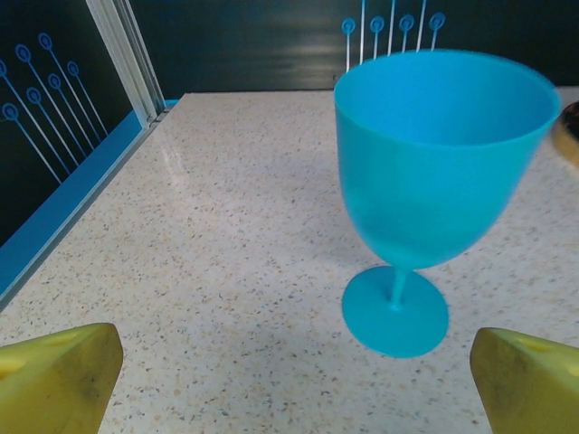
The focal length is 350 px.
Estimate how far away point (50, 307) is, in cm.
28.8
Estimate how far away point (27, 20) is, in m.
0.38
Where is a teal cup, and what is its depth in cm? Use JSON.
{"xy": [443, 172], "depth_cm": 12.0}
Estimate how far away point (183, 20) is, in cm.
49.6
